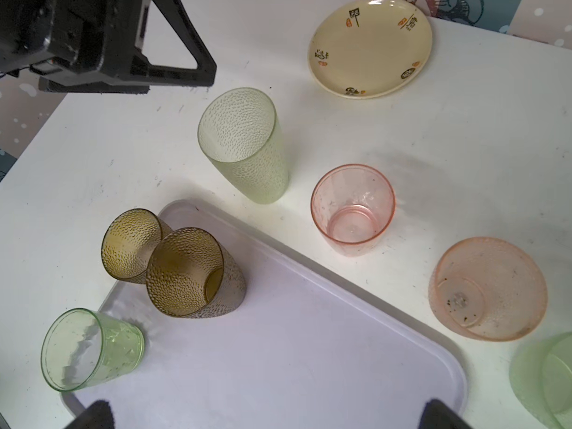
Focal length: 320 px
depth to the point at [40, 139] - 21 in
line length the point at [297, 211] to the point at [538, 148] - 10 in
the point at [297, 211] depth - 15 in
